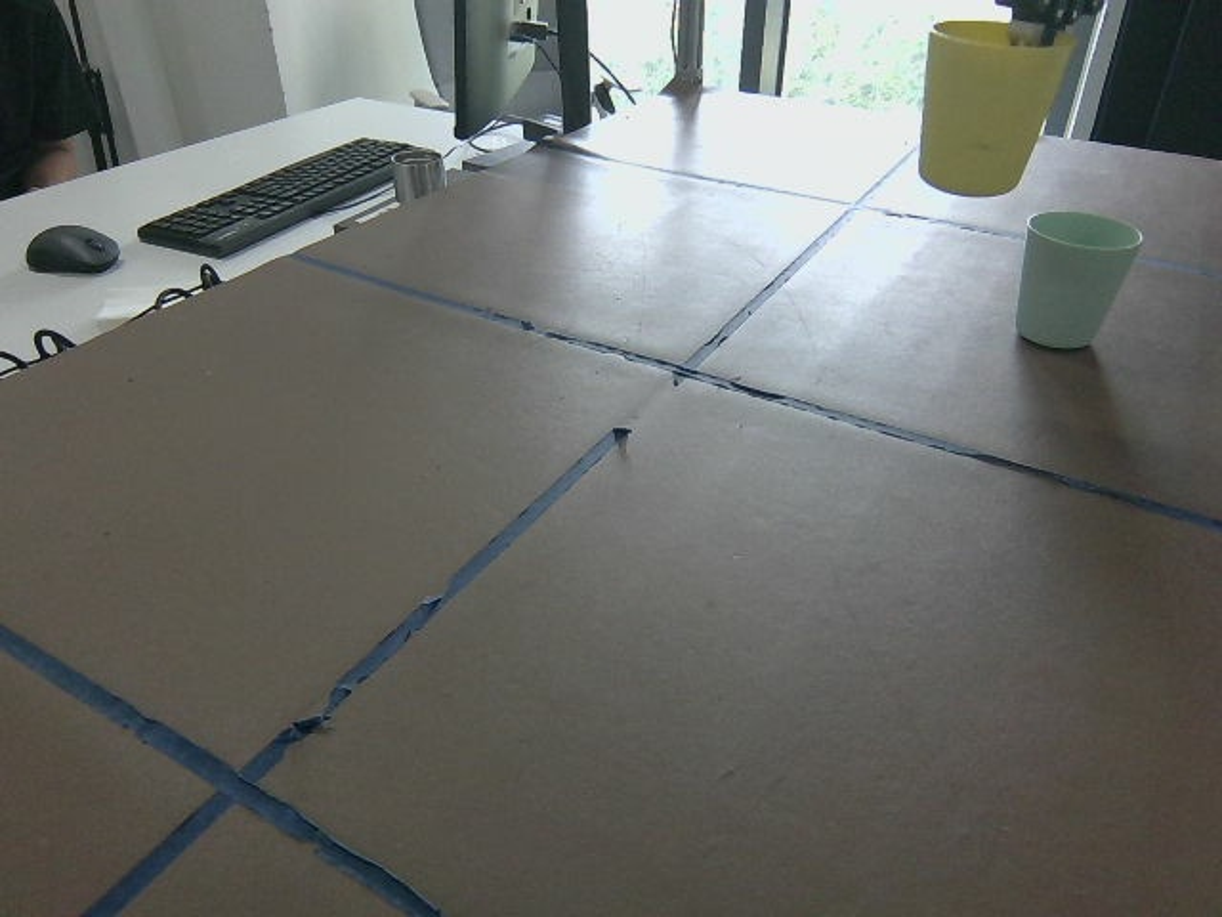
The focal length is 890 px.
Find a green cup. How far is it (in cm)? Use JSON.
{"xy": [1079, 256], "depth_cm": 60.9}
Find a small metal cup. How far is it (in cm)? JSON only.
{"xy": [417, 170], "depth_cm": 95.8}
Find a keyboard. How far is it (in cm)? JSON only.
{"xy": [231, 220], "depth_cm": 106.6}
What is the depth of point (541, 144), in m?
1.08
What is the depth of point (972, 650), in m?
0.41
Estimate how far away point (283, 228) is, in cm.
109.0
